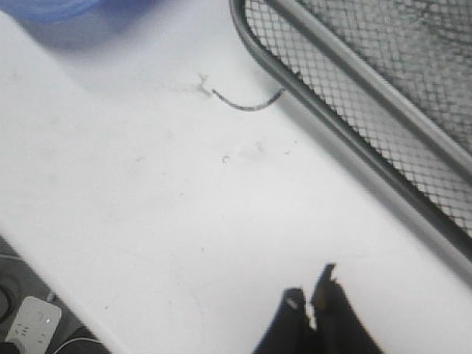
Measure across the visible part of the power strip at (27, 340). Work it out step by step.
Physical size: about 7.8 cm
Opposite edges: (8, 331), (46, 349)
Apparent size = sqrt((46 - 8)^2 + (349 - 331)^2) = 42 px
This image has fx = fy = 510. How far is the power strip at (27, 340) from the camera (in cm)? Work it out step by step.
Distance = focal length * physical size / apparent size = 510 * 7.8 / 42 = 94.7 cm
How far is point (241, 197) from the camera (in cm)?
22.9
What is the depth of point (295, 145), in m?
0.231
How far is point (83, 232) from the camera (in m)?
0.230
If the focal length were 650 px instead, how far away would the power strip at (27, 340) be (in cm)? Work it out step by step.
Distance = focal length * physical size / apparent size = 650 * 7.8 / 42 = 120.7 cm
